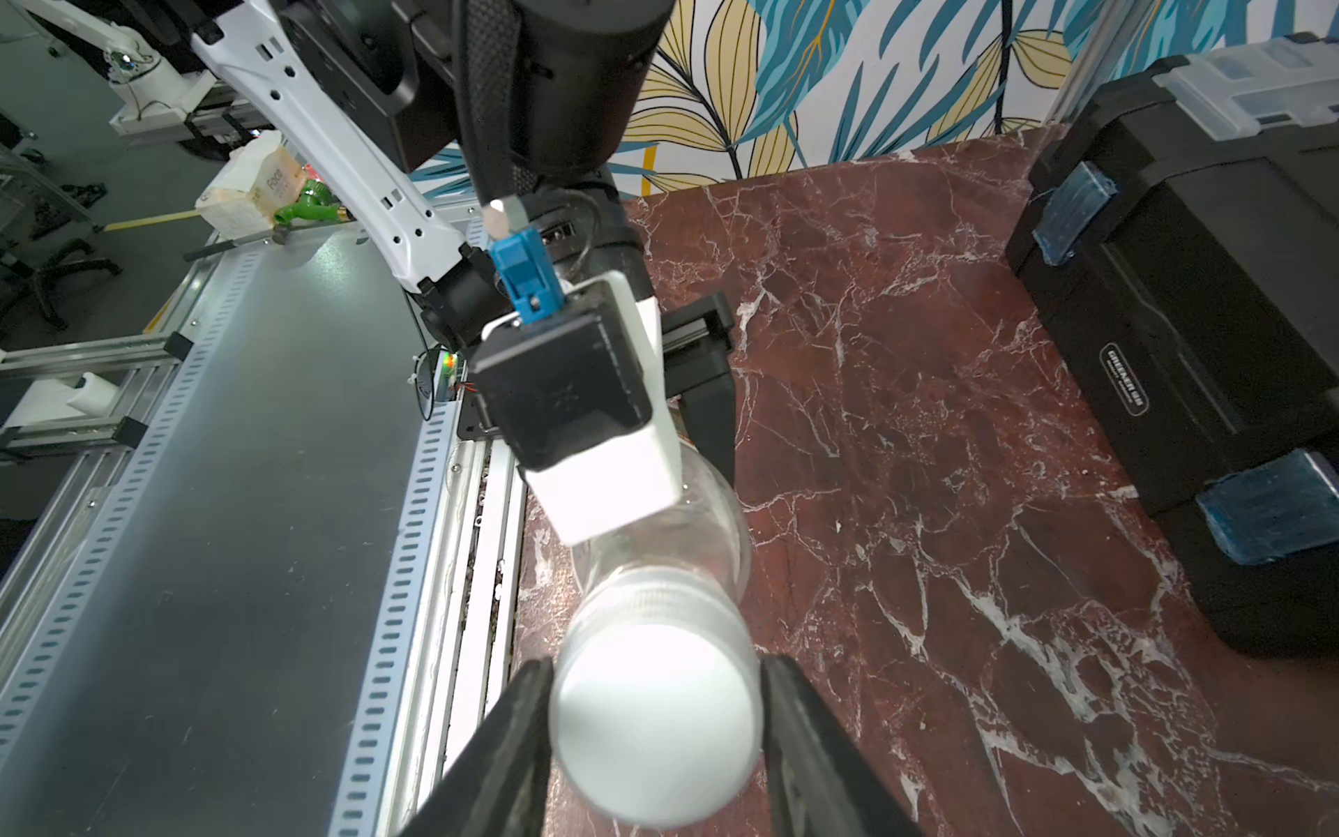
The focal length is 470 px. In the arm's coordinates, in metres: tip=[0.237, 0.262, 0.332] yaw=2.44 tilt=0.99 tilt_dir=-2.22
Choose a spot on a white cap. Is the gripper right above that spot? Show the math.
White cap: at (652, 732)
Going straight down, the gripper lands at: (660, 680)
Gap right in the image ≈ -0.001 m
Gap up in the image ≈ -0.007 m
Image right, in the arm's axes = (cos(yaw), sin(yaw)) = (cos(2.44), sin(2.44)) = (-0.764, 0.645)
Image up, in the arm's axes = (-sin(yaw), cos(yaw)) = (-0.645, -0.764)
Move = gap right × image right + gap up × image up = -0.001 × (-0.764, 0.645) + (-0.007) × (-0.645, -0.764) = (0.005, 0.005) m
Target = tip + move = (0.237, 0.262) + (0.005, 0.005) = (0.242, 0.267) m
Distance to move = √(0.005² + 0.005²) = 0.007 m
Lined up (within 0.02 m)? 0.007 < 0.02, so yes
